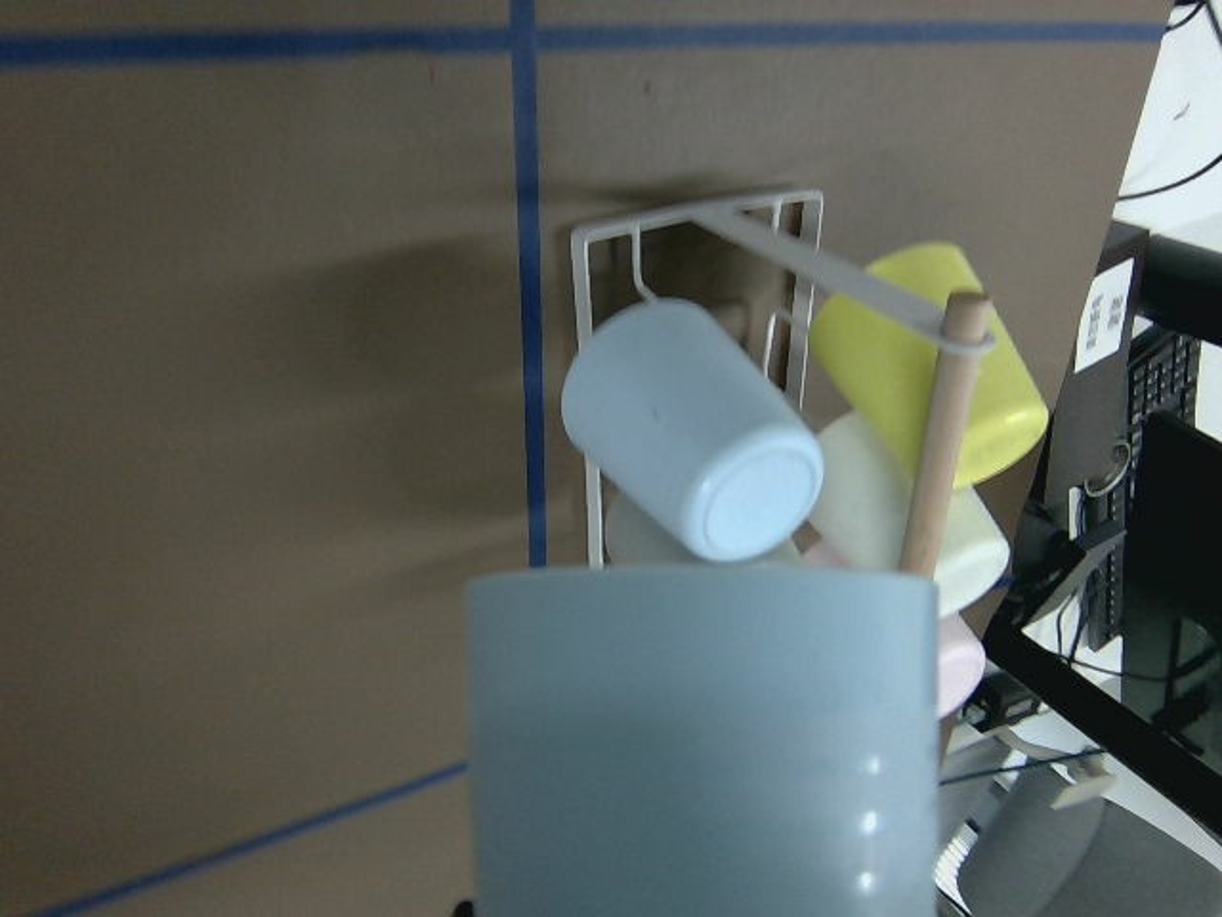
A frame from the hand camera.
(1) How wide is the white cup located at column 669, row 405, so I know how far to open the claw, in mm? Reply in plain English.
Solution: The span of the white cup located at column 669, row 405 from edge to edge is 65 mm.
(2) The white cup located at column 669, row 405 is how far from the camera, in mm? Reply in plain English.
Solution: Along the camera's viewing axis, the white cup located at column 669, row 405 is 310 mm out.
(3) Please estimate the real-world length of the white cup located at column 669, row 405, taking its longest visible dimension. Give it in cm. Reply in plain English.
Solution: Along its longest axis, the white cup located at column 669, row 405 measures 10 cm.
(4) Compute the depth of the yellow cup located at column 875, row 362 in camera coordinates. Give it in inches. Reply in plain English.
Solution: The yellow cup located at column 875, row 362 sits 14 in from the camera.
